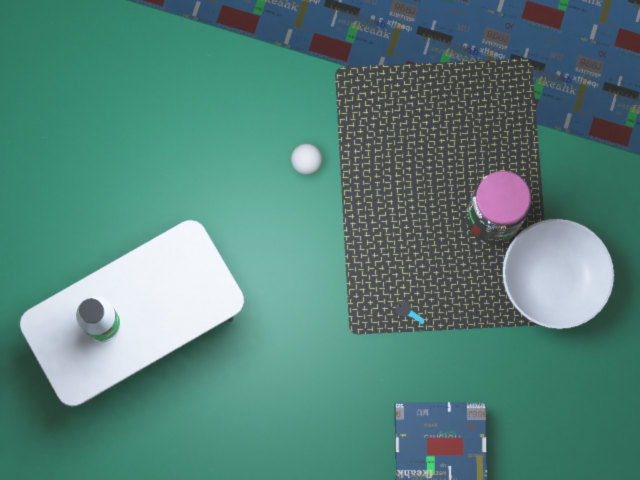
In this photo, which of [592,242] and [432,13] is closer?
[592,242]

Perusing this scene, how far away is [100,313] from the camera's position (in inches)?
77.08

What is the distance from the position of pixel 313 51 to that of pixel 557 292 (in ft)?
3.174

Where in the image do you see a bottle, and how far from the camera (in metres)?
[98, 319], 1.956 metres

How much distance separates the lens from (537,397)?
2.156 metres

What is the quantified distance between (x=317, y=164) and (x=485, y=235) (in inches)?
9.83

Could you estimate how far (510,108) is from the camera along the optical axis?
2.235 m

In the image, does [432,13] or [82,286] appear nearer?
[82,286]

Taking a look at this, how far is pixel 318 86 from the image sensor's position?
2241 millimetres

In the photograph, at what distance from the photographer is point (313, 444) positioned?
2.141 m

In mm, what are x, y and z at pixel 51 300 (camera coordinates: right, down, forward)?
(-351, 79, 2080)

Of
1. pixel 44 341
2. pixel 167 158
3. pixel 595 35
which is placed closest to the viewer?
pixel 44 341

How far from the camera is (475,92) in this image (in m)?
2.240

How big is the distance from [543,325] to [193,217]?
0.501 m

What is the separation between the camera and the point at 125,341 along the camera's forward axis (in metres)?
2.070

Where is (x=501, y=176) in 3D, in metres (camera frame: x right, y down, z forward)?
(0.238, -0.083, 2.083)

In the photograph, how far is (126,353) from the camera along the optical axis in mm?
2067

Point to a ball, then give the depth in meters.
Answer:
(306, 159), 2.176 meters

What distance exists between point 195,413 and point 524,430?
1.459 feet
